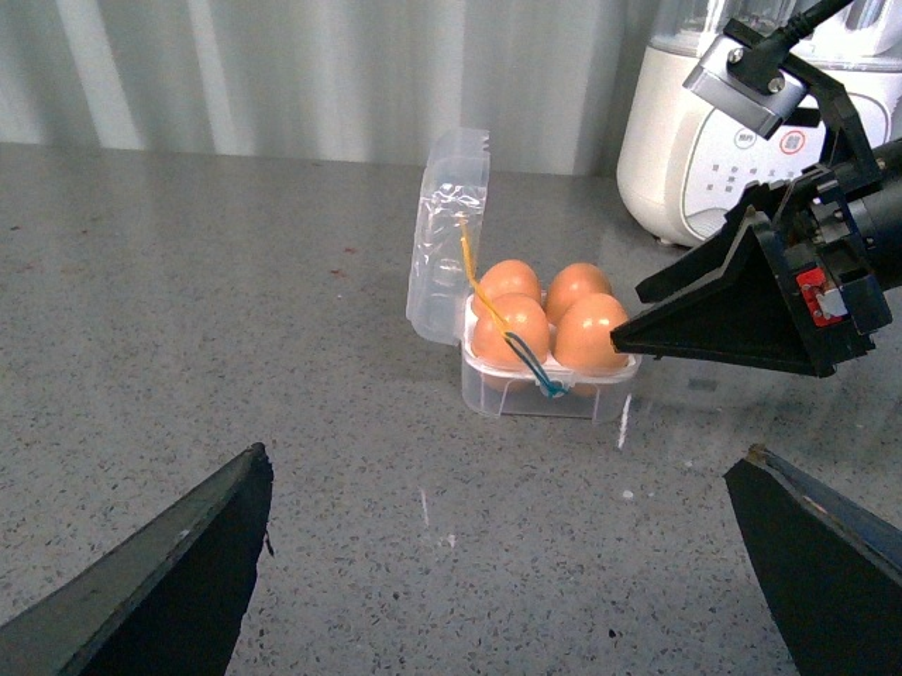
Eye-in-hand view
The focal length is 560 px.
**my fingertips and the egg at pixel <581, 280>: how far apart (inches)?**
9.8 inches

